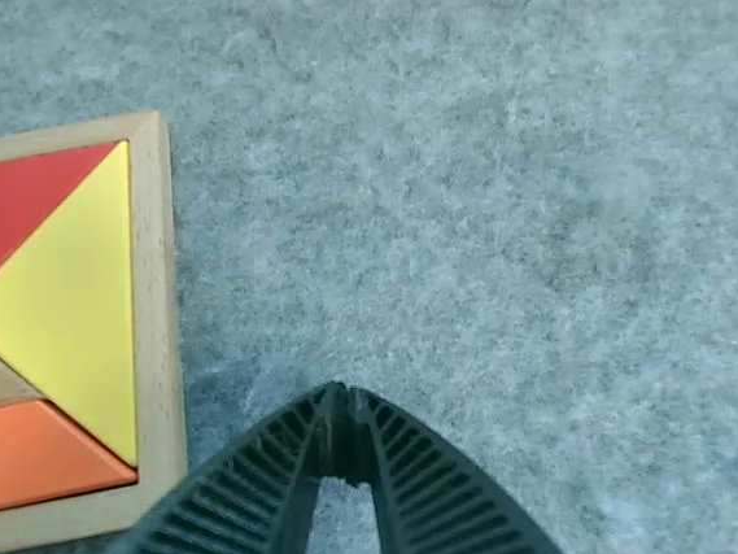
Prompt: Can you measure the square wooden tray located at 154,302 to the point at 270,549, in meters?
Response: Approximately 0.093 meters

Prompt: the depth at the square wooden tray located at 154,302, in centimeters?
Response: Approximately 16.0 centimeters

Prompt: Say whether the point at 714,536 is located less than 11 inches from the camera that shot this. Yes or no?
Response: Yes

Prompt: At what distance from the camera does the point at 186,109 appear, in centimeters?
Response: Approximately 19.4 centimeters

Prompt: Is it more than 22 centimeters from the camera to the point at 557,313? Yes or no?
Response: No

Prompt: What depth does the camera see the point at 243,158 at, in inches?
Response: Approximately 7.3 inches

